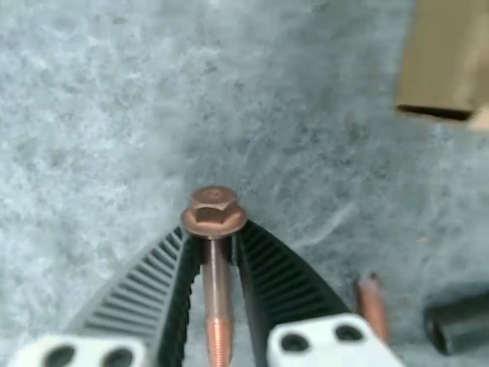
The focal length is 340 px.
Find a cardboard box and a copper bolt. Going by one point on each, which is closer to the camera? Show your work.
Cardboard box: pixel (444, 78), depth ≈ 9.6 cm
Copper bolt: pixel (369, 290), depth ≈ 13.4 cm
Comparison: 9.6 < 13.4
Answer: cardboard box
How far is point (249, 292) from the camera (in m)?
0.095
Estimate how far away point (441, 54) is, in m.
0.098
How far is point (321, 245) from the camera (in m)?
0.137
